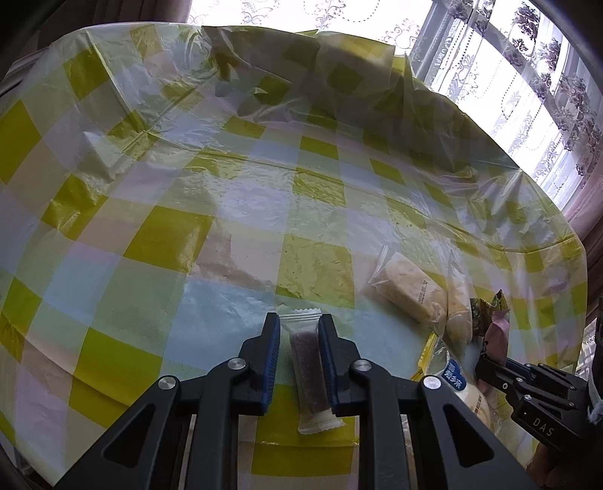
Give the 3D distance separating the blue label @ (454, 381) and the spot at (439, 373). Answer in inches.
0.5

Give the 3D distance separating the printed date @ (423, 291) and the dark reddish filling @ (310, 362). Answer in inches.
4.2

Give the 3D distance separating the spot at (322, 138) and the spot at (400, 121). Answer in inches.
7.7

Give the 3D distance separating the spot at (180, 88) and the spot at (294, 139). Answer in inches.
7.5

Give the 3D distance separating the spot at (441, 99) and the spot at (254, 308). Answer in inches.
21.0

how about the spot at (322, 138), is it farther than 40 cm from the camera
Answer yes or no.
no

